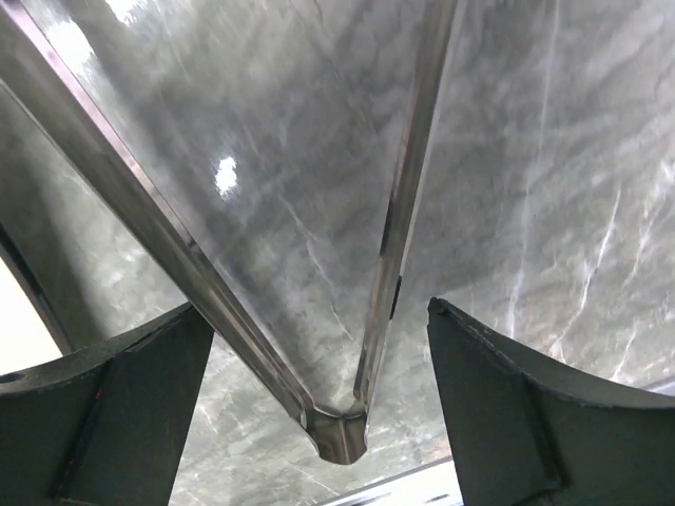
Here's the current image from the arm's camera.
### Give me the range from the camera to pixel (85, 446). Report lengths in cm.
7.5 cm

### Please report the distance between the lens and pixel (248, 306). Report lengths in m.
0.154 m

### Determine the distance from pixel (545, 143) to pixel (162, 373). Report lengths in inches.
4.9 in

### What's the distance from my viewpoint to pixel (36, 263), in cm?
13.5 cm

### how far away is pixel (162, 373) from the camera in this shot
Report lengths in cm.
10.6 cm

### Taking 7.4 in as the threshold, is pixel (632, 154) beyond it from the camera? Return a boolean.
false

